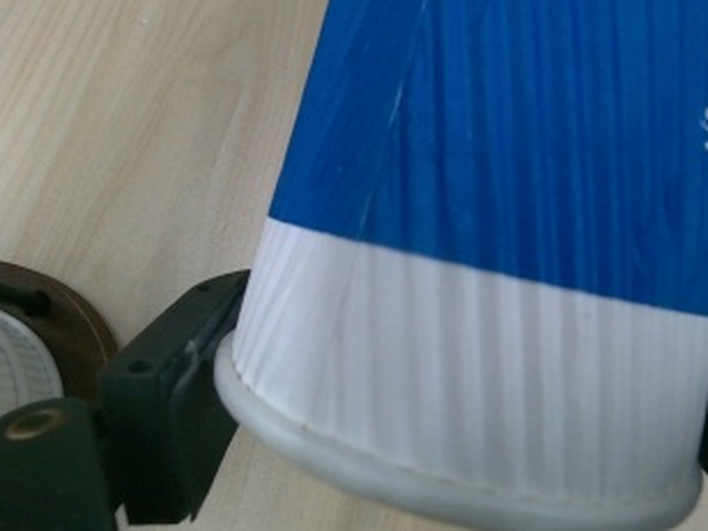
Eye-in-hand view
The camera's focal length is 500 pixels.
Would you say the spot at pixel 51,389 sits under 0.067 meters away from the camera? Return JSON. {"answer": false}
Would you say the spot at pixel 463,83 sits under 0.04 meters away from the camera? Return JSON. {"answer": false}
Would you say the spot at pixel 251,502 sits under 0.38 meters away from the camera? Return JSON. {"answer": true}
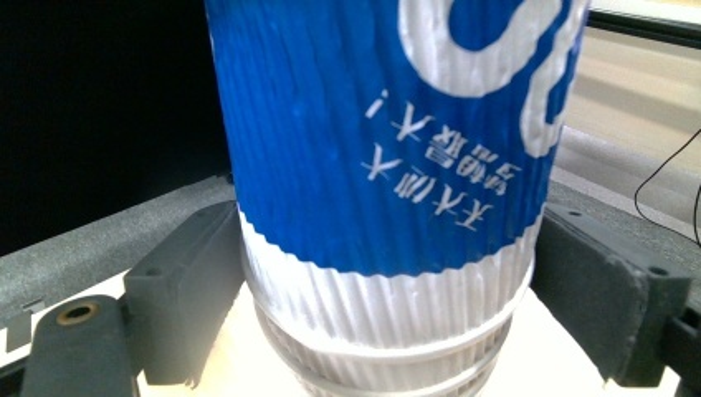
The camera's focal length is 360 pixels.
Would you say the spot at pixel 161,224 sits under 2.6 meters away from the camera? Return JSON. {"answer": true}
Would you say the spot at pixel 176,368 sits under 0.05 meters away from the camera? Return JSON. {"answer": false}
Would you say the spot at pixel 38,288 sits under 0.7 meters away from the camera? Return JSON. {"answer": false}
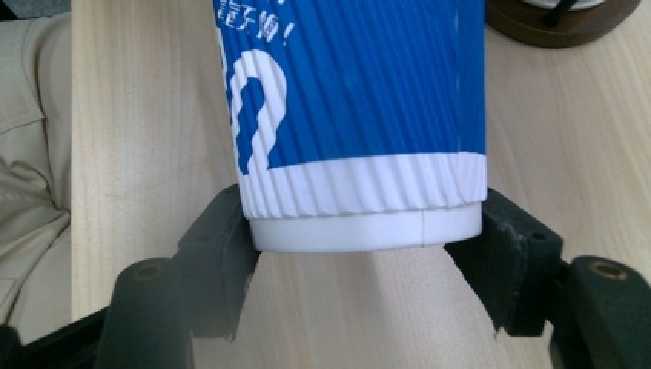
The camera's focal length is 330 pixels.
Would you say the spot at pixel 455,229 sits under 0.03 meters away from the camera? Return JSON. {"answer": false}
Would you say the spot at pixel 533,200 sits under 0.1 meters away from the camera? Return JSON. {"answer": false}
Would you say the spot at pixel 409,228 sits under 0.1 meters away from the camera? Return JSON. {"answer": true}
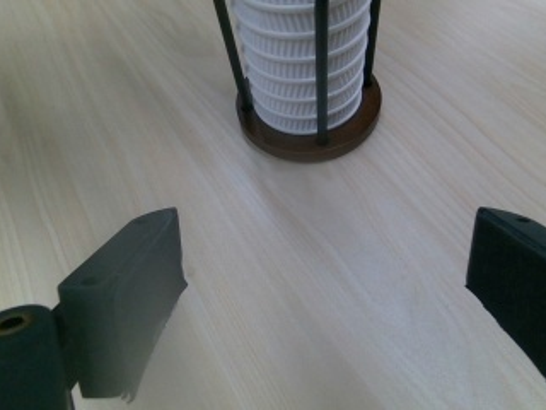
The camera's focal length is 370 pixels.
Would you say the spot at pixel 0,45 sits under 0.2 meters away from the camera? Return JSON. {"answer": false}
Would you say the spot at pixel 139,123 sits under 0.2 meters away from the camera? Return JSON. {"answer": false}
Would you say the spot at pixel 408,23 sits under 0.2 meters away from the camera? Return JSON. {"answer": false}
